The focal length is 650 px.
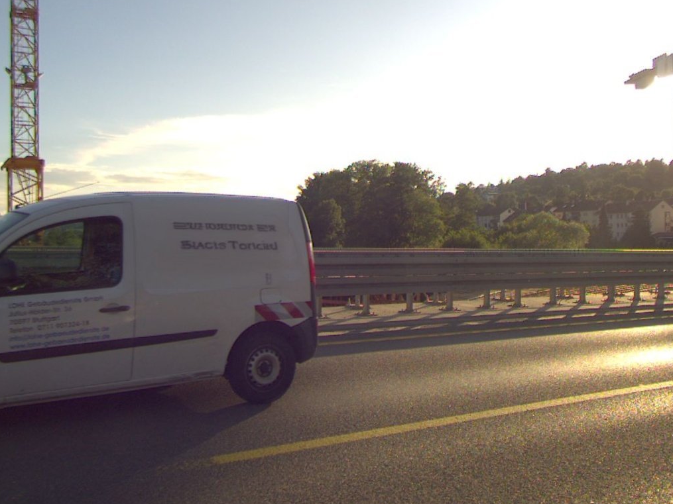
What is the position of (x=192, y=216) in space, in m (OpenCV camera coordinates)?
(-1.24, -0.29, 5.52)

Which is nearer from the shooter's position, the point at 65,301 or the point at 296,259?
the point at 65,301

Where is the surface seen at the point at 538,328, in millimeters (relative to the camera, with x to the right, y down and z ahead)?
(3127, 1140, 10360)

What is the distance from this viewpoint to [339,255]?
6204 mm

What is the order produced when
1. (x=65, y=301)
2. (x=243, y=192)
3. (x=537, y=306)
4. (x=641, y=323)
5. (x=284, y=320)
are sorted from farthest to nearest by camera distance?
1. (x=537, y=306)
2. (x=641, y=323)
3. (x=243, y=192)
4. (x=284, y=320)
5. (x=65, y=301)

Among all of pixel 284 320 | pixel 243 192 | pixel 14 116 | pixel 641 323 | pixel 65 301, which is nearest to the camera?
pixel 65 301

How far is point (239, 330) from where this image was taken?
18.2 ft

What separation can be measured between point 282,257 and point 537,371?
3.18m

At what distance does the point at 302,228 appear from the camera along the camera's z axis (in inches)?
238

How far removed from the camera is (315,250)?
6.09 metres

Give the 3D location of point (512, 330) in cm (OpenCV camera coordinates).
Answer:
(270, 116, 1022)

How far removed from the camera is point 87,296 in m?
4.97

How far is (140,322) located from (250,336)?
0.99 meters

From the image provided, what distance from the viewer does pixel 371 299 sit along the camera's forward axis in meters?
6.37

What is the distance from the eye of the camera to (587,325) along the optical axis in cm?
1081

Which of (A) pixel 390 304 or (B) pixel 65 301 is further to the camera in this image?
(A) pixel 390 304

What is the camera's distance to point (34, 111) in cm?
4462

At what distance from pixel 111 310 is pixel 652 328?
8.91m

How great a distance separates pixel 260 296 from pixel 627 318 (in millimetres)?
8708

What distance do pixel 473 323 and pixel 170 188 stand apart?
6.74m

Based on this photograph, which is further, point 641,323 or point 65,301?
point 641,323

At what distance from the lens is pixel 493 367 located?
7.42 metres

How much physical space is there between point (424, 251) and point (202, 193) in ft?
23.9
